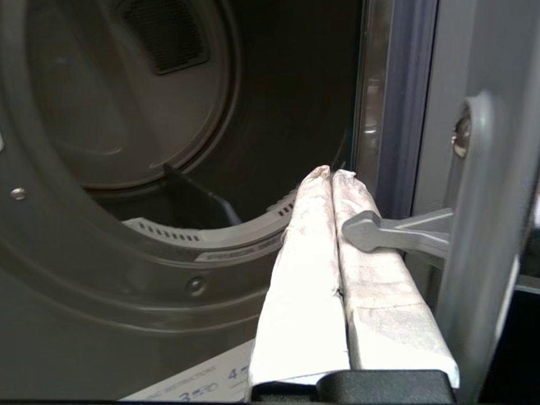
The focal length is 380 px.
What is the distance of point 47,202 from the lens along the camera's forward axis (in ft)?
1.15

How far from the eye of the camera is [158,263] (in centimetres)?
43.2

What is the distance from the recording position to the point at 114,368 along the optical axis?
401 millimetres

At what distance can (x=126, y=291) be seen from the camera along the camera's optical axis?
1.338 feet

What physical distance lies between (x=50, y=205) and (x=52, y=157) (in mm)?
43

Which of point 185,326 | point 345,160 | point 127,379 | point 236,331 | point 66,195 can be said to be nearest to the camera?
point 66,195

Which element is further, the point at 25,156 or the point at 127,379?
the point at 127,379

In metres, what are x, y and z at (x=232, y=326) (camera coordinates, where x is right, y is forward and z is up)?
(-0.047, 0.483, -0.156)

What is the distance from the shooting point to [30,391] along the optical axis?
1.179 feet

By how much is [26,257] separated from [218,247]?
19.9 centimetres

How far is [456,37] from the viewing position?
56.8 cm

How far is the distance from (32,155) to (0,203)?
4.7 cm

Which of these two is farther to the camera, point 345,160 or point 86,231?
point 345,160

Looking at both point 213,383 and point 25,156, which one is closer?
point 25,156

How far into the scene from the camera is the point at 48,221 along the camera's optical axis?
35.4cm

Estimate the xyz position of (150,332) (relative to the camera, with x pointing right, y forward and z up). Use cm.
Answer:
(-13.0, 42.4, -14.2)

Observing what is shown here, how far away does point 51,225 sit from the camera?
356mm

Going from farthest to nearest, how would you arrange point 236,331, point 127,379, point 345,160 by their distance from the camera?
1. point 345,160
2. point 236,331
3. point 127,379

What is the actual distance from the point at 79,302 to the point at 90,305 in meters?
0.01

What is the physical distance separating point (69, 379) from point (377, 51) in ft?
1.62

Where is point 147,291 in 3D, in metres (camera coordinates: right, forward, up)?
(-0.133, 0.424, -0.097)

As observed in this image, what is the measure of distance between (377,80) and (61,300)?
0.44 meters

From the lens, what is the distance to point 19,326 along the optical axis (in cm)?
34.5
